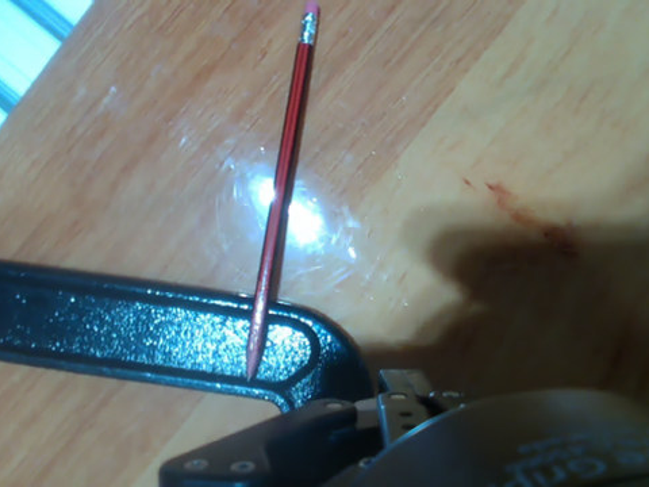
What's the distance from my viewpoint to point (x=14, y=351) in millimeters? A rough figure will do. Say it as you would aloud. Two hundred eighty-nine millimetres
Point (x=438, y=25) closer than 500 millimetres to the lens? Yep
Estimate the camera's range to point (x=295, y=344). I need it in millimeters. A rough figure will do. Say it as you would aloud. Two hundred eighty-six millimetres
